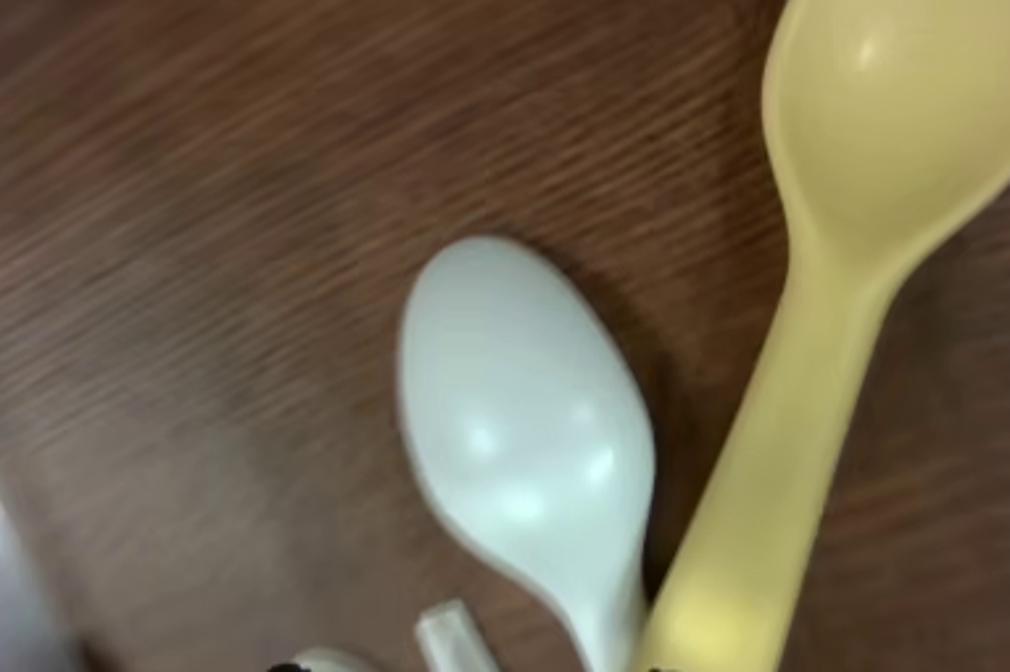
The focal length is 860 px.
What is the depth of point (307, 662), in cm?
14.4
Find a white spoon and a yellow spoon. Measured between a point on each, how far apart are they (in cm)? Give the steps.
White spoon: at (528, 438), depth ≈ 11.9 cm
Yellow spoon: at (934, 14), depth ≈ 10.7 cm
Gap across the image ≈ 7.4 cm
Depth gap = 11.9 - 10.7 = 1.2 cm
Distance = sqrt(gap across the image^2 + depth gap^2) = sqrt(7.4^2 + 1.2^2) = 7.5 cm
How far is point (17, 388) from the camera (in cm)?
15.2
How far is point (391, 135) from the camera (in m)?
0.130
